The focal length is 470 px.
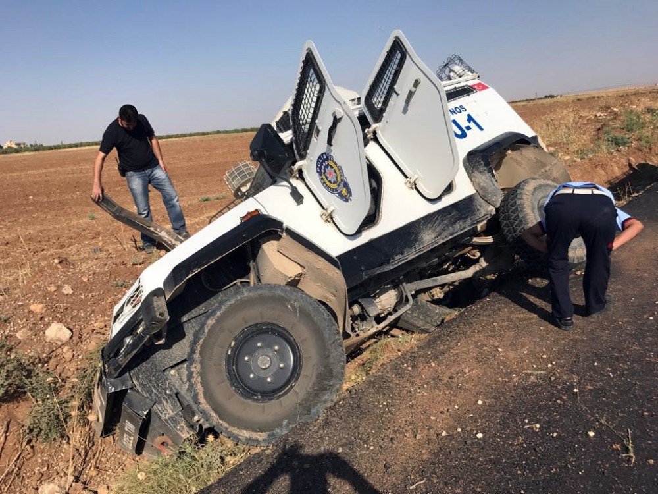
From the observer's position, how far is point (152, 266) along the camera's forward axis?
13.0 ft

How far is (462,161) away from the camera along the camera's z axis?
464 cm

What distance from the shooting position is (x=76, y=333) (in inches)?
222

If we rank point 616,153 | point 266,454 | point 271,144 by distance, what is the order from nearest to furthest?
point 266,454 → point 271,144 → point 616,153

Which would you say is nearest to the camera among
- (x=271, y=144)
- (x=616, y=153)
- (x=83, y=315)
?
(x=271, y=144)

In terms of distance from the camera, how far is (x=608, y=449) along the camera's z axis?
8.98 feet

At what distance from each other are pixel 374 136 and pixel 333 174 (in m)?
0.80

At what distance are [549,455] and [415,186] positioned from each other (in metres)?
2.33

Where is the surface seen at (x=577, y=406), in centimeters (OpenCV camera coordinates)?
(165, 106, 311)

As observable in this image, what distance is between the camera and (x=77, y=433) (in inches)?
178

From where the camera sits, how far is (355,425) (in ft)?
11.0

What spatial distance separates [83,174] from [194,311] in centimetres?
2213

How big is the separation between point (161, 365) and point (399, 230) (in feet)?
7.52

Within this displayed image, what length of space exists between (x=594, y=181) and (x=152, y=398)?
924 centimetres

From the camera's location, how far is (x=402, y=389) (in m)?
3.66

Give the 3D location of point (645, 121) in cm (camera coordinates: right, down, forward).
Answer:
(852, -337, 1259)

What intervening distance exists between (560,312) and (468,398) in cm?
124

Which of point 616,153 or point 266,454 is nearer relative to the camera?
point 266,454

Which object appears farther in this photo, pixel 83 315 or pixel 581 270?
pixel 83 315

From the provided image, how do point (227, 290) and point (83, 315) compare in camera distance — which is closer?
point (227, 290)

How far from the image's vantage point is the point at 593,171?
9695mm

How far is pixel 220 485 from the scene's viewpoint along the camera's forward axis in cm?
312

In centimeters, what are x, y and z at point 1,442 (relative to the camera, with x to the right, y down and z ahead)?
(-311, 186, 445)
